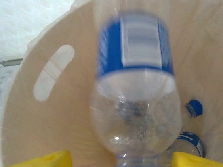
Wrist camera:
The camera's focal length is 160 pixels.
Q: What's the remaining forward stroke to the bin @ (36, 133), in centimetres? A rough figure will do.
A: 8 centimetres
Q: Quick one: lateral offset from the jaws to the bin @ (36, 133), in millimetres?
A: Left by 103 millimetres
